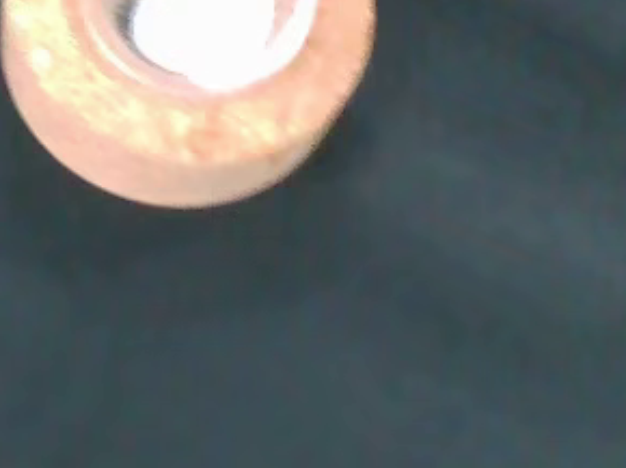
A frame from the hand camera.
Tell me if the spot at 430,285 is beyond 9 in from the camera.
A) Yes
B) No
A)
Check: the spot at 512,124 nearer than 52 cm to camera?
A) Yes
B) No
A)
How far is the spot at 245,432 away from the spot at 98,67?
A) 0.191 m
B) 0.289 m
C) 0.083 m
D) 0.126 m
C)
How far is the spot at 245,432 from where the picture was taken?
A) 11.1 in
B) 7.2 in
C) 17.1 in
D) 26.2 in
A)
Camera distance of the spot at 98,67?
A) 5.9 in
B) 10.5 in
B)
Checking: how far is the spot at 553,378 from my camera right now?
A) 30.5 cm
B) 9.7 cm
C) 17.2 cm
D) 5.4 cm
A)
